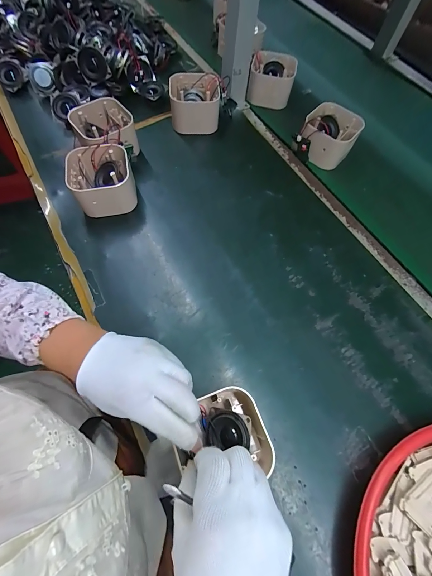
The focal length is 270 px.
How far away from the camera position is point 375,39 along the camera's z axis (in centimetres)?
66.0

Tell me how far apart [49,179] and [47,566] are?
478mm

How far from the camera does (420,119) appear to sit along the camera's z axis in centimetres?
67.2

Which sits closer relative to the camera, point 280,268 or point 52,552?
point 52,552

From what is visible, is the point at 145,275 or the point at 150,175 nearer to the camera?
the point at 145,275

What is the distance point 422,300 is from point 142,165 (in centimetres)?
50.1

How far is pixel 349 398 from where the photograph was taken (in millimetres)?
333

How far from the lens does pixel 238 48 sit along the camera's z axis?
47.3 centimetres

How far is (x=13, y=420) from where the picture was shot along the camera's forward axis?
0.650 ft

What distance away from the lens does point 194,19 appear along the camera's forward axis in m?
0.741

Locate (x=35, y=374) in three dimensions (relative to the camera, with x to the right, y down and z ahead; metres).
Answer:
(-0.245, 0.118, 0.365)

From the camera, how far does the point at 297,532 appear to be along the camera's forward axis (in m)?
0.277

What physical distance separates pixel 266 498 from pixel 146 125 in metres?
0.594

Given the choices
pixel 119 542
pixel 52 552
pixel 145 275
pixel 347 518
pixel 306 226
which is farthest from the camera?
pixel 306 226

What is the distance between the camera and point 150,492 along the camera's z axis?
360 millimetres

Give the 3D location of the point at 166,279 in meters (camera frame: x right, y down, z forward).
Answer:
(-0.071, -0.012, 0.386)

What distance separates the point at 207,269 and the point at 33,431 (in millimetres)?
268

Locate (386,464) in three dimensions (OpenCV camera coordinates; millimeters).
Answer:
(177, 184, 281)

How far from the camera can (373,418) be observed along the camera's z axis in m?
0.325

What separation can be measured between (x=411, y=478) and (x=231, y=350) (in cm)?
23.3

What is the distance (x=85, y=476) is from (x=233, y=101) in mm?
625

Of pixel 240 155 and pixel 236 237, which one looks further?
pixel 240 155

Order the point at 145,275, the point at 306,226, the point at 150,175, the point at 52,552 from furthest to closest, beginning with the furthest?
the point at 150,175, the point at 306,226, the point at 145,275, the point at 52,552
